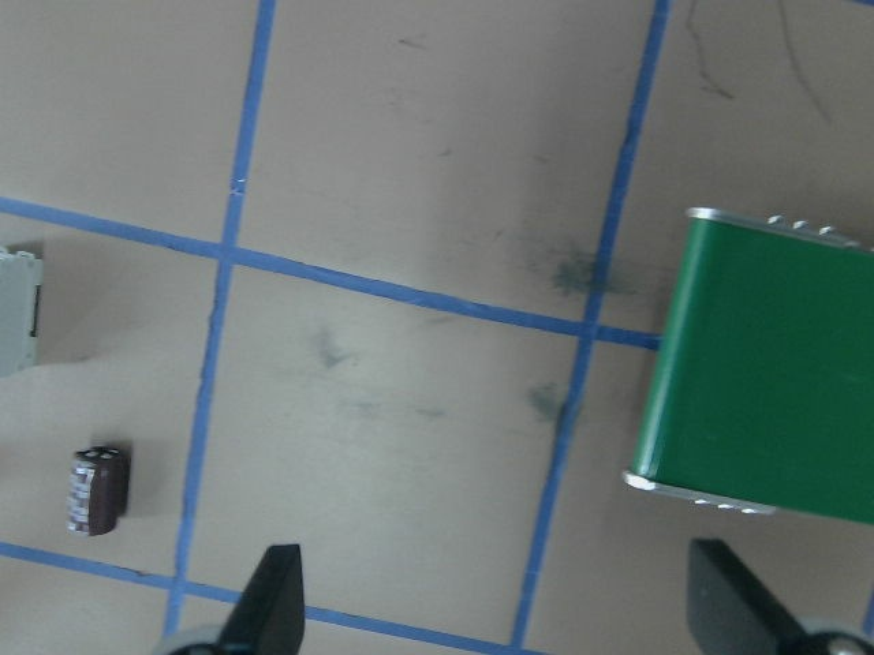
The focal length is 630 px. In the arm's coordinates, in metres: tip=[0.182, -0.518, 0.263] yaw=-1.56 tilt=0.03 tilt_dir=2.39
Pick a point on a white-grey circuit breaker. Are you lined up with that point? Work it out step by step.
White-grey circuit breaker: pixel (19, 266)
Where the gripper would land: (466, 367)
Gap right in the picture ~ -0.279 m
Gap up in the picture ~ 0.070 m
Picture right, in the arm's axes = (cos(yaw), sin(yaw)) = (cos(-1.56), sin(-1.56)) = (0.011, -1.000)
Picture up, in the arm's axes = (-sin(yaw), cos(yaw)) = (1.000, 0.011)
Move = gap right * picture right + gap up * picture up = -0.279 * (0.011, -1.000) + 0.070 * (1.000, 0.011) = (0.067, 0.280) m
Goal = tip + move = (0.182, -0.518) + (0.067, 0.280) = (0.249, -0.238) m
Distance to move = sqrt(0.067**2 + 0.280**2) = 0.288 m
Lined up (within 0.02 m)? 0.288 >= 0.02, so no
